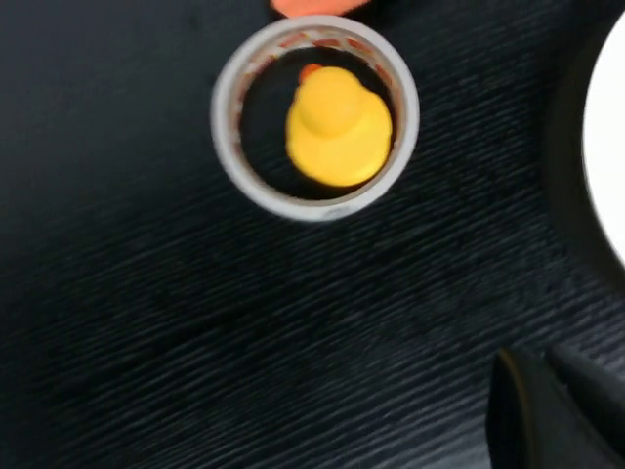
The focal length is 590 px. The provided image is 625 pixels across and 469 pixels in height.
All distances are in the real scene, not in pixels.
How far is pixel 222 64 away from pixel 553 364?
27.1 centimetres

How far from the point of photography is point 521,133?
12.50 inches

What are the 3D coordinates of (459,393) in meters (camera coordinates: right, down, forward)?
(0.076, 0.076, 0.298)

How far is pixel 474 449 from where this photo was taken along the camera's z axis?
29.5 cm

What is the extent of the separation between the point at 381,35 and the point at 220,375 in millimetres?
201

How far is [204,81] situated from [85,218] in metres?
0.098

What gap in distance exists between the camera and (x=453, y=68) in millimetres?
322

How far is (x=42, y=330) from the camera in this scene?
303mm

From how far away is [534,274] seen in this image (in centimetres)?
30.7

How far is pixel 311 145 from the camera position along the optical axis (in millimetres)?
307

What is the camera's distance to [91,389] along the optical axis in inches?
11.79

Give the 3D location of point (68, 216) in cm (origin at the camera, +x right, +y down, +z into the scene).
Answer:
(-12.4, -1.4, 30.9)

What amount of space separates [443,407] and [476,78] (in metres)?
0.175

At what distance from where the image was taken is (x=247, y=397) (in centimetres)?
29.6

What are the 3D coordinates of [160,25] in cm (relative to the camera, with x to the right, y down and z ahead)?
(-8.4, -12.4, 33.8)

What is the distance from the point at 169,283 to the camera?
0.307 meters

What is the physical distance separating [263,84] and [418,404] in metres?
0.189

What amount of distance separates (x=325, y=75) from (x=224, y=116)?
5.8 centimetres
